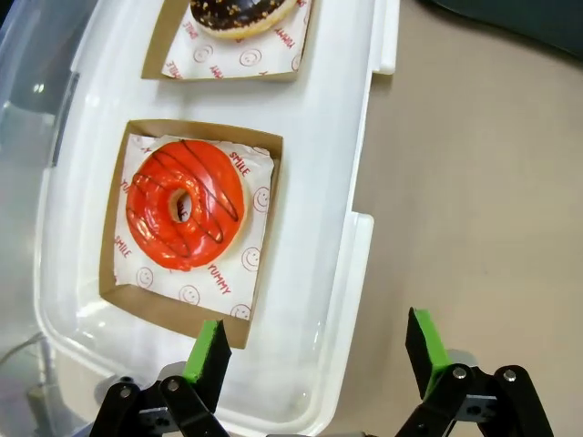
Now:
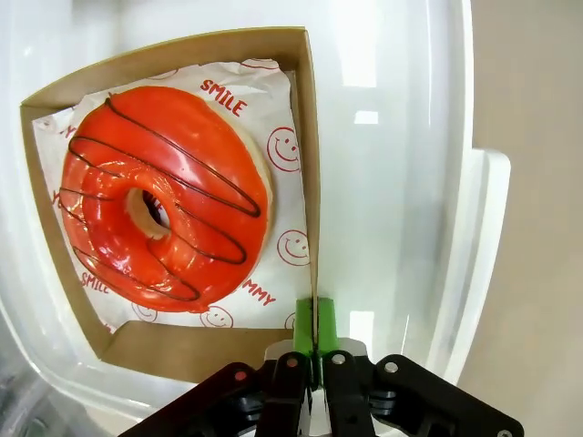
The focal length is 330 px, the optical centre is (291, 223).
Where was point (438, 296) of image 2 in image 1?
[328, 304]
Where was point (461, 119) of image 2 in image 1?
[348, 199]
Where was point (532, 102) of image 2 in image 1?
[410, 197]
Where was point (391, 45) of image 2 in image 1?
[323, 159]
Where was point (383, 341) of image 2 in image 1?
[295, 342]
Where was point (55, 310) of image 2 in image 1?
[77, 284]
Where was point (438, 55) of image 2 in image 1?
[347, 166]
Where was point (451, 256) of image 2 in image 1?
[335, 275]
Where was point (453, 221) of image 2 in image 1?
[337, 254]
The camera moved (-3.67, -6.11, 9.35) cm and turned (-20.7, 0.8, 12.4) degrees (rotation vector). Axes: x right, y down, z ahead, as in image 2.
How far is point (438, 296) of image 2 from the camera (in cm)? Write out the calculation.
Match in image 1: (328, 304)
Lens distortion: too large to triangulate
Depth ≈ 12.5 cm
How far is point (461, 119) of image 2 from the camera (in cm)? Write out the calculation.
Match in image 1: (348, 199)
Lens distortion: too large to triangulate
Depth ≈ 10.0 cm
